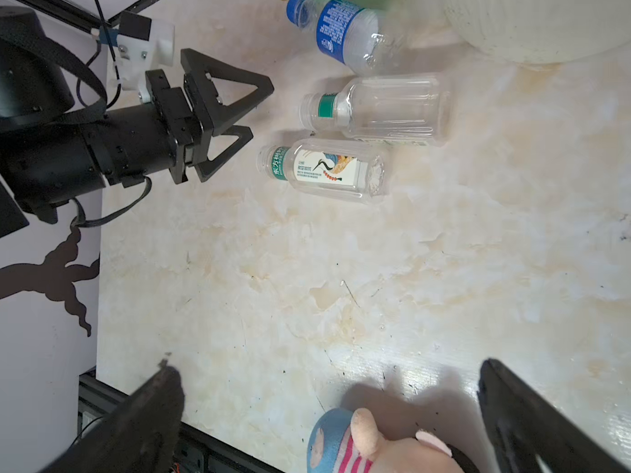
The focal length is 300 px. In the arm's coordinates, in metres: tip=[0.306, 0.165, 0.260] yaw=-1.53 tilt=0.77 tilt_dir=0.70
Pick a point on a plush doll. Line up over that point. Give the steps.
Plush doll: at (356, 460)
Where the gripper would land: (450, 282)
Gap right in the picture ≈ -0.082 m
Gap up in the picture ≈ -0.151 m
Picture right, in the arm's axes = (cos(yaw), sin(yaw)) = (cos(-1.53), sin(-1.53)) = (0.041, -0.999)
Picture up, in the arm's axes = (-sin(yaw), cos(yaw)) = (0.999, 0.041)
Move = gap right × picture right + gap up × picture up = -0.082 × (0.041, -0.999) + (-0.151) × (0.999, 0.041) = (-0.154, 0.076) m
Target = tip + move = (0.306, 0.165) + (-0.154, 0.076) = (0.152, 0.241) m
Length of the move = √((-0.154)² + 0.076²) = 0.172 m
Lined up already (within 0.02 m)? 0.172 ≥ 0.02, so no
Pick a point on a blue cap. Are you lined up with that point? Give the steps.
Blue cap: at (298, 16)
Where the gripper would land: (450, 282)
Gap right in the picture ≈ -0.149 m
Gap up in the picture ≈ 0.288 m
Picture right, in the arm's axes = (cos(yaw), sin(yaw)) = (cos(-1.53), sin(-1.53)) = (0.041, -0.999)
Picture up, in the arm's axes = (-sin(yaw), cos(yaw)) = (0.999, 0.041)
Move = gap right × picture right + gap up × picture up = -0.149 × (0.041, -0.999) + 0.288 × (0.999, 0.041) = (0.282, 0.161) m
Target = tip + move = (0.306, 0.165) + (0.282, 0.161) = (0.588, 0.326) m
Length of the move = √(0.282² + 0.161²) = 0.325 m
Lined up (within 0.02 m)? 0.325 ≥ 0.02, so no
